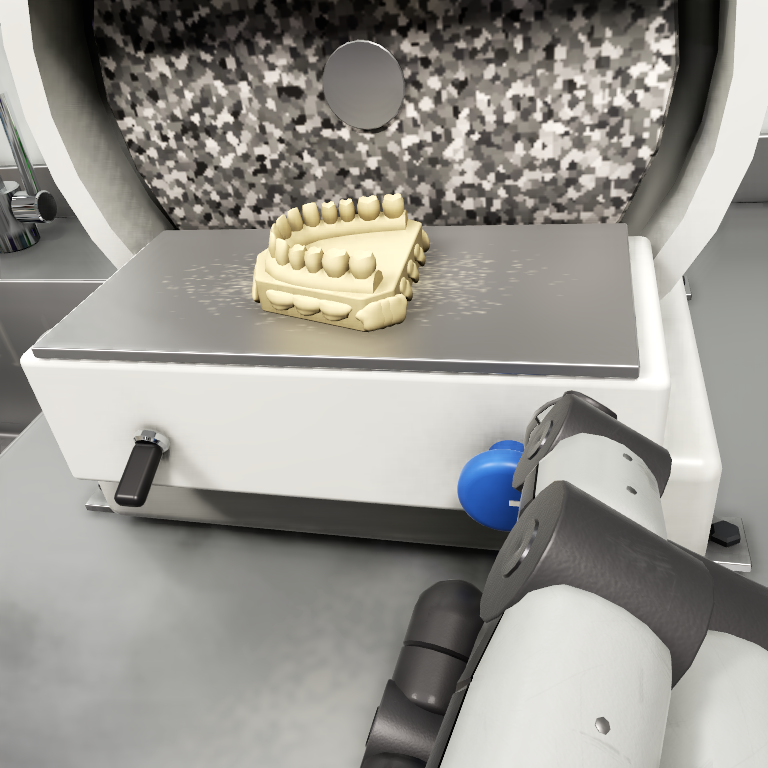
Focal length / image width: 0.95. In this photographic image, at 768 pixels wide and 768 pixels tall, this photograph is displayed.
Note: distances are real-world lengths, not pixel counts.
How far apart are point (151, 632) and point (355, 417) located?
159 millimetres

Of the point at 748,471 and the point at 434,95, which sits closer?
the point at 434,95

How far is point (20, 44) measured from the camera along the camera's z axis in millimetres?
313

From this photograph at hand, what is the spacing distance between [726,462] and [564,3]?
24.1 centimetres

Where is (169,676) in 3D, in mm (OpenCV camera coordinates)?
(-92, 126, 315)

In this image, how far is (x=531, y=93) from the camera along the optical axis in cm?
29.7

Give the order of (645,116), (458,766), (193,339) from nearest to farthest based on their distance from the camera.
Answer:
(458,766)
(193,339)
(645,116)

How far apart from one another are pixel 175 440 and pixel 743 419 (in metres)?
0.309

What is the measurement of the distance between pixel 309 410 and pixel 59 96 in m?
0.197

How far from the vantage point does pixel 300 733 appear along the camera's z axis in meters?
0.287

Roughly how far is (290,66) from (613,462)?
243 mm

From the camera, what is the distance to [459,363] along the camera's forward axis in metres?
0.238

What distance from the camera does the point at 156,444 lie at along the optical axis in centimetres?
28.5

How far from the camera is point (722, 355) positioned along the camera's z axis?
46.3 cm

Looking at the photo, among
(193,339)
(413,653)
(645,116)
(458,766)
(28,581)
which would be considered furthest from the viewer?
(28,581)

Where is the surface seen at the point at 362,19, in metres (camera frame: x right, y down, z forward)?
(-0.009, -0.147, 0.295)

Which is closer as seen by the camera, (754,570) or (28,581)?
(754,570)

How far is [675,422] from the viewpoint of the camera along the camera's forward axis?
1.009ft

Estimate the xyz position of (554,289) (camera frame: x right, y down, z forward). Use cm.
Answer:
(6.3, -3.5, 26.9)

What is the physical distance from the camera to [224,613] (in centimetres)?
34.0

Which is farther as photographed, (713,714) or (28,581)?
(28,581)

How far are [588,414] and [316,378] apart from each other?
0.391 feet

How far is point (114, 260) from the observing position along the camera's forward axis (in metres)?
0.367
